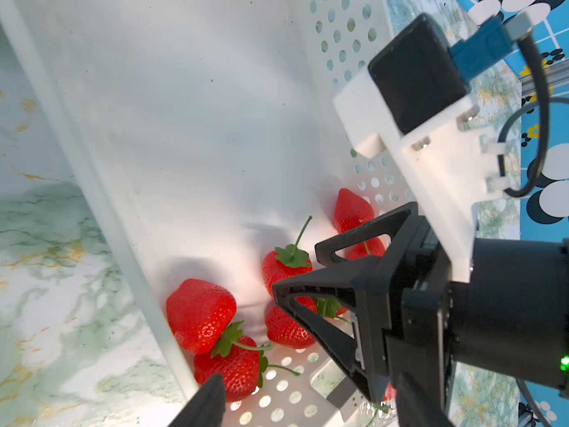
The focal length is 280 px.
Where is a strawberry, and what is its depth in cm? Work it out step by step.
Position in the image: (200, 307)
Edges: (172, 293), (222, 333)
Apparent size = √((222 − 172)² + (333 − 293)²) = 64 px
Real size ≈ 4.3 cm
Distance = focal length × real size / apparent size = 280 × 4.3 / 64 = 18.8 cm
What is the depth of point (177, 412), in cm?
18.9
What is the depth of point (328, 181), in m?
0.275
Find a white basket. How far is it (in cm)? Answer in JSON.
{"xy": [186, 93], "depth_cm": 19.6}
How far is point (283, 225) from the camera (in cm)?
24.3
